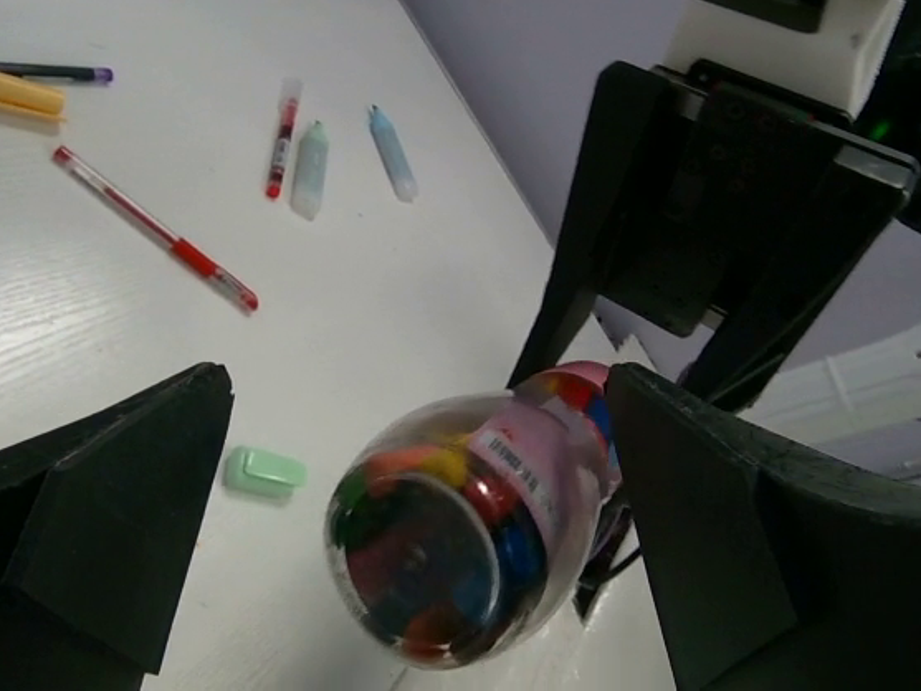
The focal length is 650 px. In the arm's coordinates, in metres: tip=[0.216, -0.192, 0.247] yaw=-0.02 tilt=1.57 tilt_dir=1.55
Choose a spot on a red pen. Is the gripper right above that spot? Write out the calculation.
Red pen: at (70, 162)
Spot straight below the gripper: (56, 586)
Gap right in the image: about -0.074 m, after correcting for the viewing angle (in raw pixels, the point is right of the landing spot)
Gap up in the image: about 0.222 m
Image right, in the arm's axes = (cos(yaw), sin(yaw)) = (cos(-0.02), sin(-0.02)) = (1.000, -0.020)
Image up, in the arm's axes = (-sin(yaw), cos(yaw)) = (0.020, 1.000)
Move = gap right * image right + gap up * image up = -0.074 * (1.000, -0.020) + 0.222 * (0.020, 1.000) = (-0.070, 0.223) m
New position = tip + move = (0.216, -0.192) + (-0.070, 0.223) = (0.146, 0.031) m
Distance to move = sqrt((-0.070)^2 + 0.223^2) = 0.234 m
Lined up (within 0.02 m)? 0.234 >= 0.02, so no
